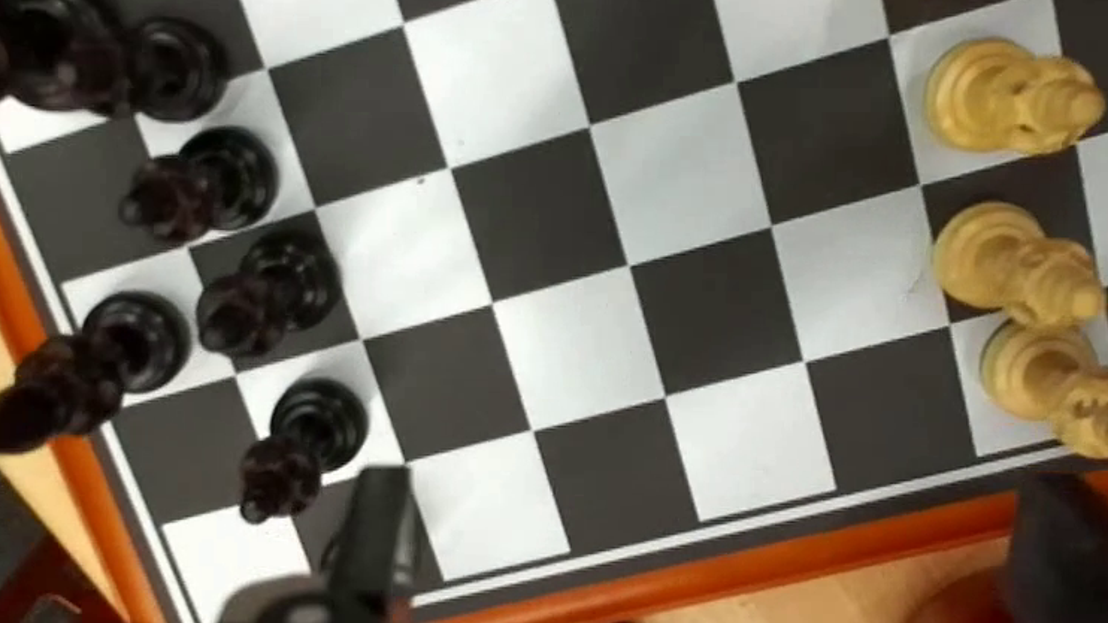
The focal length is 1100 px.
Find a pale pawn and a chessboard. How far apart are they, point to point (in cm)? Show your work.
Pale pawn: at (1053, 384), depth ≈ 28.0 cm
Chessboard: at (581, 53), depth ≈ 28.7 cm
Gap across the image ≈ 14.8 cm
Depth gap = 28.7 - 28.0 = 0.7 cm
Straight-line distance = √(gap across the image² + depth gap²) = √(14.8² + 0.7²) = 14.8 cm
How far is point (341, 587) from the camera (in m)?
0.122
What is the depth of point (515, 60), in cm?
28.9
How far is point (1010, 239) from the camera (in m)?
0.275
